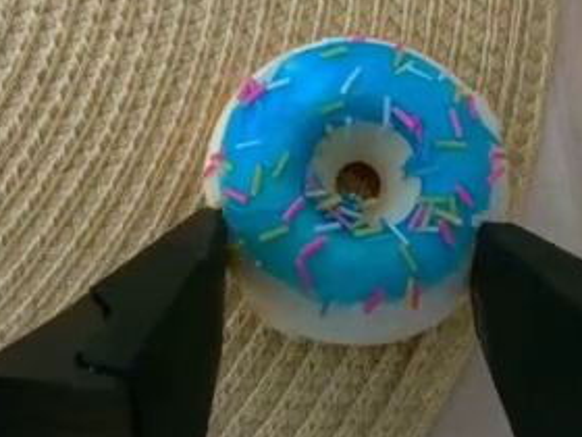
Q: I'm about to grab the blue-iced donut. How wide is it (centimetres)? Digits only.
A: 4.4
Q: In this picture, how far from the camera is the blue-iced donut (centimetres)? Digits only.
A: 11.1
